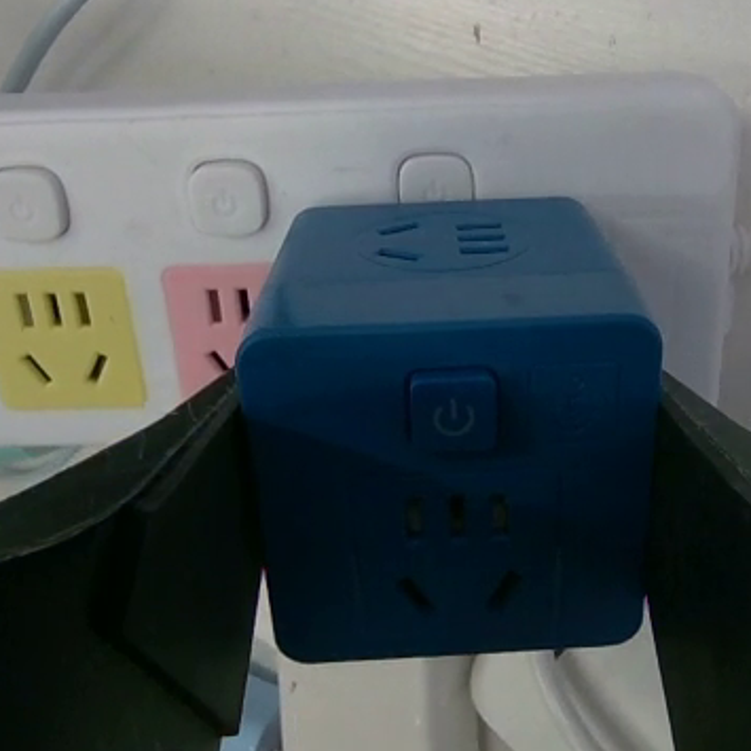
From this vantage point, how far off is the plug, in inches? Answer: It's about 4.5 inches away.
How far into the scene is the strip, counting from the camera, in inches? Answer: Close to 6.4 inches.
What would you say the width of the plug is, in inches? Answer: Somewhere near 2.2 inches.
